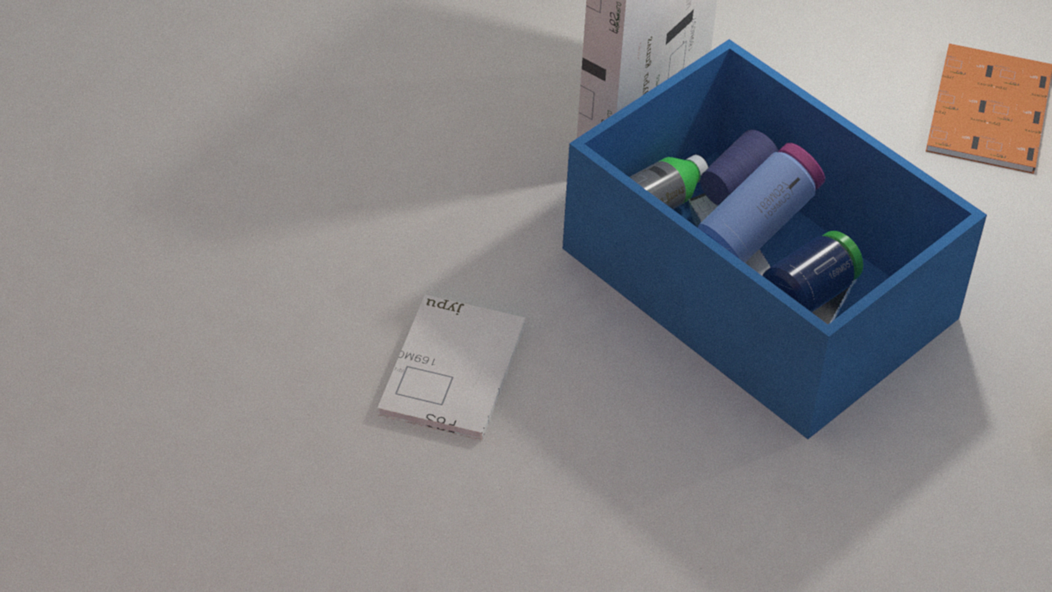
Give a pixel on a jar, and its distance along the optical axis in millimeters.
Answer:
[818, 270], 2390 millimeters

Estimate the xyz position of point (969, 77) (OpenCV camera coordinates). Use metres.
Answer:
(0.554, -0.273, 2.798)

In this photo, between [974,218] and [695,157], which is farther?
[695,157]

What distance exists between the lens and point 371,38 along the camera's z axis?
282.8 cm

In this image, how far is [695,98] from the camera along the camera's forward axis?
102.08 inches

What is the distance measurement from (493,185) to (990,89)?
642 mm

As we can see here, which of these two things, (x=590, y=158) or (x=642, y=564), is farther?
(x=590, y=158)

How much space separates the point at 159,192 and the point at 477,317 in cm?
42.5

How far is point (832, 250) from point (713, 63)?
0.30m

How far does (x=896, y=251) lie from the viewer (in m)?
2.55

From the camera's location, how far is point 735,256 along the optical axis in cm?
236.3

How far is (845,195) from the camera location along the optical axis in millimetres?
2563

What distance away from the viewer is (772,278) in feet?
7.84

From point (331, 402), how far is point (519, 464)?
220 mm

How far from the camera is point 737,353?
95.81 inches

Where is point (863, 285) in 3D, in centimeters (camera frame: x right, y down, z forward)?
(38.7, -1.2, 256.8)

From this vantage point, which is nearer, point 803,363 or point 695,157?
point 803,363

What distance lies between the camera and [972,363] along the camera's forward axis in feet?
8.20
